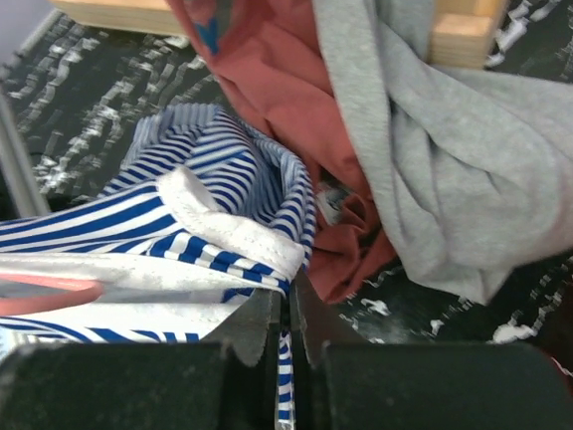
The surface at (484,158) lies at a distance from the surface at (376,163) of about 78 mm.
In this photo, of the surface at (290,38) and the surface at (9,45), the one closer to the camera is the surface at (290,38).
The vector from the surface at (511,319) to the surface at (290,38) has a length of 282 mm.
